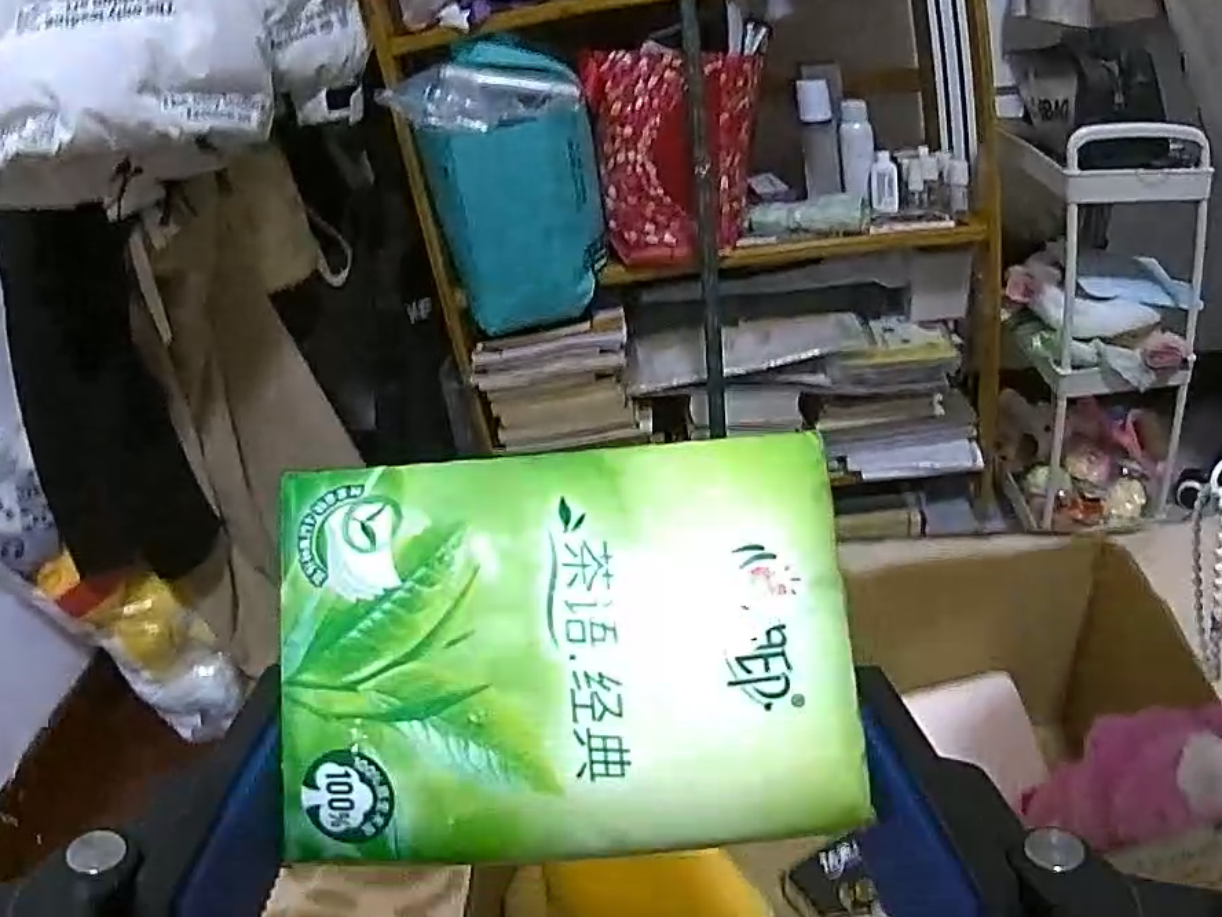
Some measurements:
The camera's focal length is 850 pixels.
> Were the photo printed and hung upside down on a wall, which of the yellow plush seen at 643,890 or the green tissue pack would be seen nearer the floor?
The green tissue pack.
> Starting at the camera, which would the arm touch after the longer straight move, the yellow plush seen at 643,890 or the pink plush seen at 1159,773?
The yellow plush.
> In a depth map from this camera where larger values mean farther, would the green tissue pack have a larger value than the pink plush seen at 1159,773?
No.
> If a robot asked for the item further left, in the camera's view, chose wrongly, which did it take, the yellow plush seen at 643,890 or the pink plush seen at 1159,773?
The pink plush.
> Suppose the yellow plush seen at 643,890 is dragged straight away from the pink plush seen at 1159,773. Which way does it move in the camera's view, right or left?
Left.
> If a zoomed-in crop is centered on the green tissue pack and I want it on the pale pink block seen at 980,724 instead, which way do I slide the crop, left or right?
Right.
